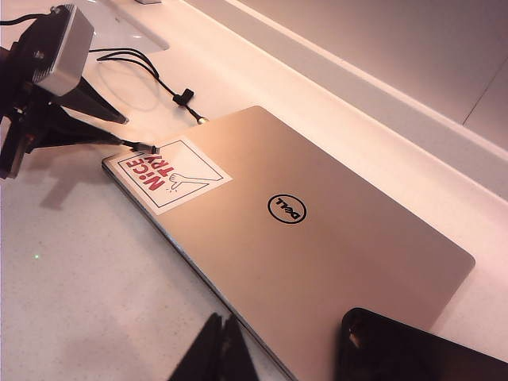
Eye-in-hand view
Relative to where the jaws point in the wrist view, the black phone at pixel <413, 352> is sixteen centimetres down.
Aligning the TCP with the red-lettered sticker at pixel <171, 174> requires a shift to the left.
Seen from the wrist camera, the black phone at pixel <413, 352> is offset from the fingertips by twelve centimetres to the right.
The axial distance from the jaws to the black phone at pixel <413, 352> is eleven centimetres.
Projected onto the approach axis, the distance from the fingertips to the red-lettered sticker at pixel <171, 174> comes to twenty-six centimetres.
